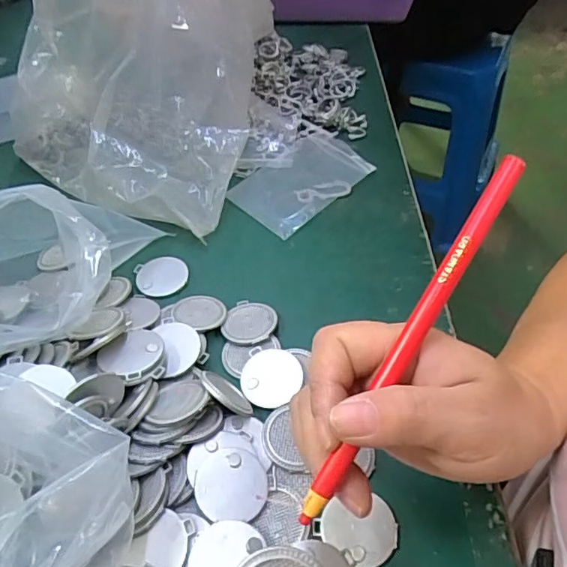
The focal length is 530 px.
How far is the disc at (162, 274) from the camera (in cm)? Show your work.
Edges: (135, 277), (188, 277)
Actual span parallel to the image plane ≈ 4.3 cm
Span in the image = 188 − 135 = 53 px
Distance = focal length × actual span / span in the image = 530 × 4.3 / 53 = 43.0 cm
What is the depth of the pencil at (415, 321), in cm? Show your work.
Edges: (518, 157), (301, 524)
Actual span parallel to the image plane ≈ 16.4 cm
Span in the image = √((518 − 301)² + (524 − 157)²) = 426 px
Distance = focal length × actual span / span in the image = 530 × 16.4 / 426 = 20.4 cm
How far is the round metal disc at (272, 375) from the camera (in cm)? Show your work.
Edges: (239, 379), (304, 379)
Actual span parallel to the image plane ≈ 4.3 cm
Span in the image = 304 − 239 = 65 px
Distance = focal length × actual span / span in the image = 530 × 4.3 / 65 = 35.1 cm
